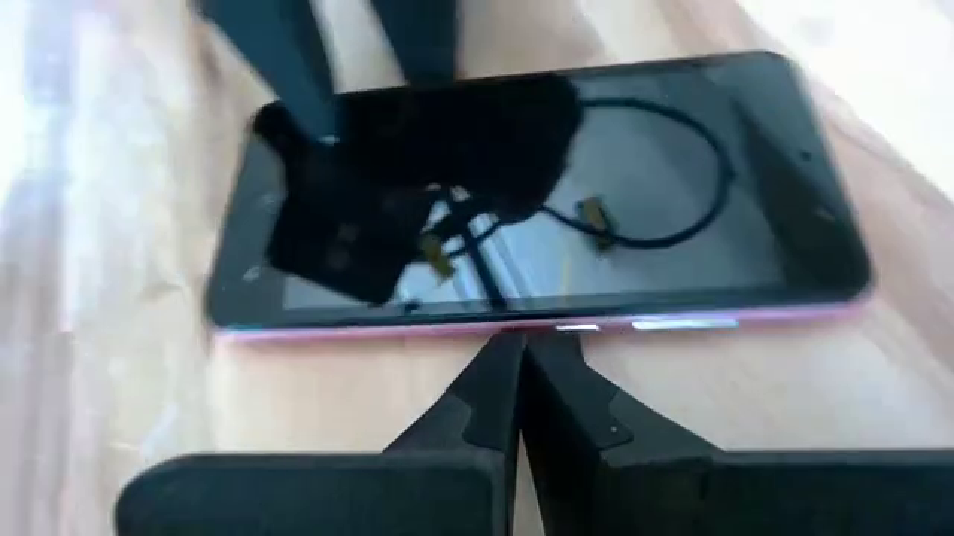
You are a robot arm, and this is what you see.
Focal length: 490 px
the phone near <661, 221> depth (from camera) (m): 0.105
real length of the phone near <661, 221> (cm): 14.7
